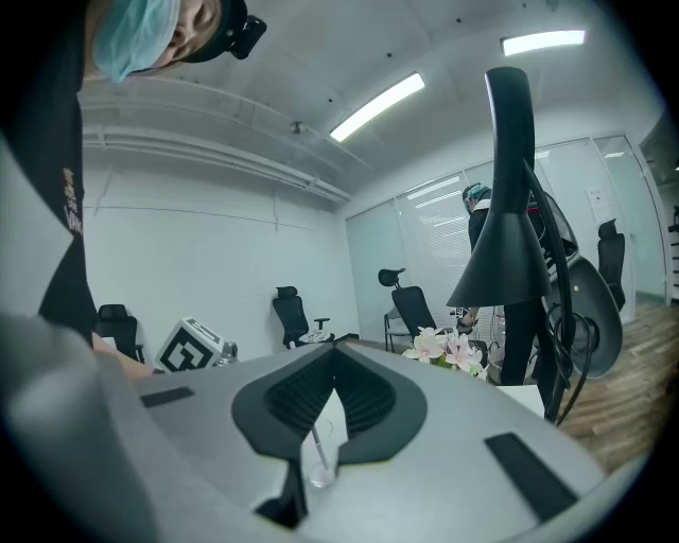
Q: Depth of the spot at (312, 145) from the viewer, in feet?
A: 7.9 feet.
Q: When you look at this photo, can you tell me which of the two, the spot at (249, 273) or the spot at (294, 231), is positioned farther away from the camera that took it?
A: The spot at (294, 231).
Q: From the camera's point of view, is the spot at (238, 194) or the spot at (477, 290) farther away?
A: The spot at (238, 194).
